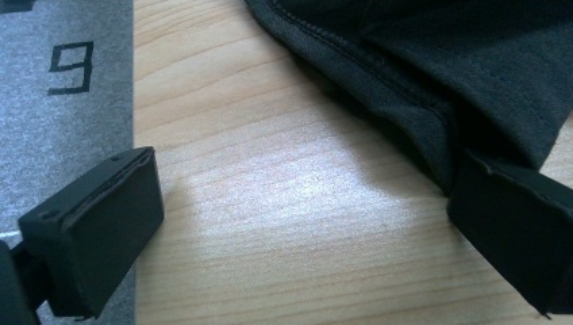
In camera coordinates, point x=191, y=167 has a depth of 10.7 cm.
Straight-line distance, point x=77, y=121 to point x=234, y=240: 102.8 cm.
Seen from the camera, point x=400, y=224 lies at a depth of 9.9 cm.
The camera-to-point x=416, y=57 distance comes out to 8.1 cm.
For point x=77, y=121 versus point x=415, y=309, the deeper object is point x=77, y=121.
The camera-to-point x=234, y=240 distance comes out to 9.7 cm.
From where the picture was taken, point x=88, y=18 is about 105.4 cm away.
